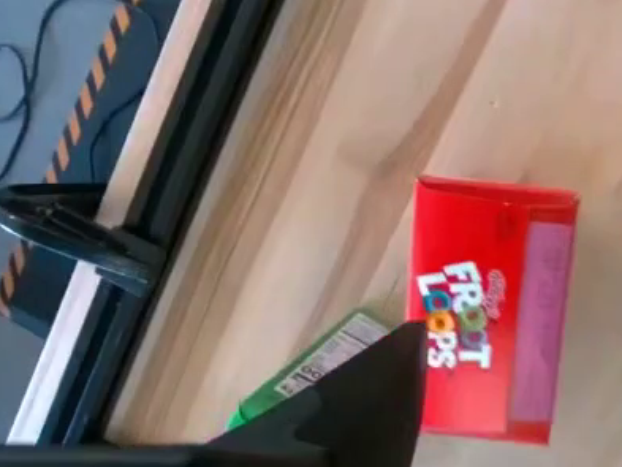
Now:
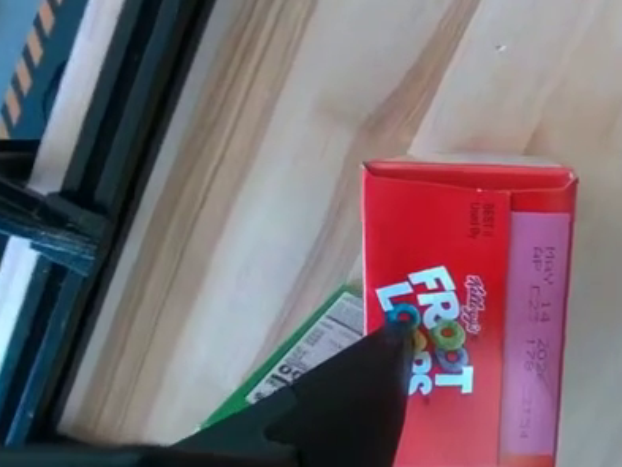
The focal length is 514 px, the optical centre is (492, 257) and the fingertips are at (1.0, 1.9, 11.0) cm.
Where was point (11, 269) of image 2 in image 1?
[77, 290]
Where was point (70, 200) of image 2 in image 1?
[131, 232]
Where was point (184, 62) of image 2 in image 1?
[228, 117]
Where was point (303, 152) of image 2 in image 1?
[325, 193]
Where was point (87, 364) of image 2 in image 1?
[135, 374]
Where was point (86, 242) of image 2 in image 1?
[141, 268]
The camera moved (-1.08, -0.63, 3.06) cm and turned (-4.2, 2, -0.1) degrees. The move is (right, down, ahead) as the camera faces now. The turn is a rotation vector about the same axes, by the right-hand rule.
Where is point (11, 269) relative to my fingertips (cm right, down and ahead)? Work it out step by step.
In image 1: (77, 290)
Lens distortion: small
Corrected for the turn = (77, 290) rotated by (4.2, -2, 0.1) degrees = (47, 252)
Shift in x = 47 - 11 = 36 px
Pixels from centre = 47 - 492 = -445 px
Depth = (focal length * move right - pixels from centre * move ahead) / shift = (514 * (-1.08) - (-445) * 3.06) / 36 = (-555.12 - (-1361.7)) / 36 = 806.58 / 36 = 22.4 cm
Right of the camera: about -21.2 cm
Down from the camera: about 0.5 cm
Offset = (right, down, depth) - fingertips = (-21.2, 0.5, 22.4) - (1.0, 1.9, 11.0) = (-22.2, -1.4, 11.4) cm
Between the fingers? no
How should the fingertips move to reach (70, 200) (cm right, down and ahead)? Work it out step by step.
In image 1: (131, 232)
Lens distortion: small
Corrected for the turn = (131, 232) rotated by (4.2, -2, 0.1) degrees = (101, 192)
Shift in x = 101 - 70 = 31 px
Pixels from centre = 101 - 492 = -391 px
Depth = (focal length * move right - pixels from centre * move ahead) / shift = (514 * (-1.08) - (-391) * 3.06) / 31 = (-555.12 - (-1196.46)) / 31 = 641.34 / 31 = 20.7 cm
Right of the camera: about -17.2 cm
Down from the camera: about -2.4 cm
Offset = (right, down, depth) - fingertips = (-17.2, -2.4, 20.7) - (1.0, 1.9, 11.0) = (-18.2, -4.3, 9.7) cm
Between the fingers? no
